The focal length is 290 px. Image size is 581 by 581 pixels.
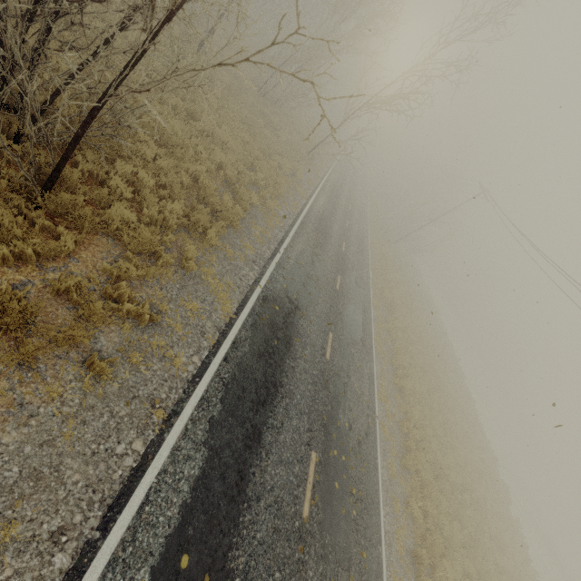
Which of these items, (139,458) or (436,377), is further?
(436,377)

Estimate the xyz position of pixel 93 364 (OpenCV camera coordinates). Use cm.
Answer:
(-322, 120, 473)

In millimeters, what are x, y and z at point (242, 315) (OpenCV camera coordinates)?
(-1350, 707, 8227)

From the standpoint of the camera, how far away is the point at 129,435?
15.7 feet

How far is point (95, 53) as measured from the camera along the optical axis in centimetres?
511

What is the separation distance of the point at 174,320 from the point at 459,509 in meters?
15.8

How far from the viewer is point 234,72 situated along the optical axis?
18984mm

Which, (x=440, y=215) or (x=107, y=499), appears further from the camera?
(x=440, y=215)

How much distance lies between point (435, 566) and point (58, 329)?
13.7 metres

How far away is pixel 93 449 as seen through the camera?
4352 mm

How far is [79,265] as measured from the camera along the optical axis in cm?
549

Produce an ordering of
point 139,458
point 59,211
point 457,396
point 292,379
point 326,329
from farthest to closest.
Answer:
1. point 457,396
2. point 326,329
3. point 292,379
4. point 59,211
5. point 139,458

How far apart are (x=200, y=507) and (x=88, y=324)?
12.1ft

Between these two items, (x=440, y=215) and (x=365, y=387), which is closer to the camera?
(x=365, y=387)

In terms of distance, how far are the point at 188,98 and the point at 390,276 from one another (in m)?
22.1

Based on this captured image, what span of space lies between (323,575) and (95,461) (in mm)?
5304

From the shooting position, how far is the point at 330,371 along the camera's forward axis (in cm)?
1033

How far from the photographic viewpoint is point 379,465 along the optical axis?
1020 cm

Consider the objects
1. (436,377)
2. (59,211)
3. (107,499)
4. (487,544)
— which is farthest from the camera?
(436,377)

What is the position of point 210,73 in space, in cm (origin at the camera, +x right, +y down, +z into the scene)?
(-429, -1161, 1551)

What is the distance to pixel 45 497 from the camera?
3.74 m

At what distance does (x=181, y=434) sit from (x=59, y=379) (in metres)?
2.16
